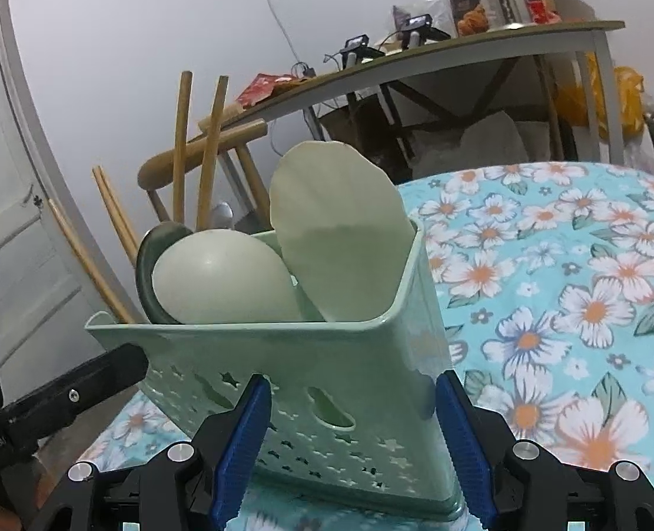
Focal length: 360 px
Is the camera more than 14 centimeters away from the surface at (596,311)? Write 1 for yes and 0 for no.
1

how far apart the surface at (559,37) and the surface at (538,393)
~62.5 centimeters.

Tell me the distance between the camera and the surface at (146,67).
~139.5 centimeters.

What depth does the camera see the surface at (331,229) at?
~12.9 centimeters.

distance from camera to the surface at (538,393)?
~17.9 centimeters.

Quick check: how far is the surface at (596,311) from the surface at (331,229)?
~21.2 centimeters.

